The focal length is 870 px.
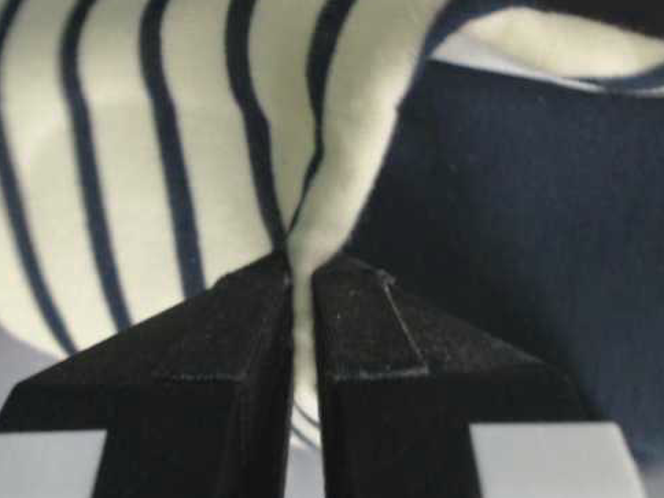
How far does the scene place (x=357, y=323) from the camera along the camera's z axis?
102 mm

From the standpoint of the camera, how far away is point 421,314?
0.104 m

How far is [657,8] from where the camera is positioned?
205 mm

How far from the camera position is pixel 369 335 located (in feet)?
0.318

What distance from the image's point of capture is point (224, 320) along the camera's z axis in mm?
103

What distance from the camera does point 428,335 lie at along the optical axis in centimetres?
9.6

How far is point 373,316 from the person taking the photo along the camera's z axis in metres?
0.104
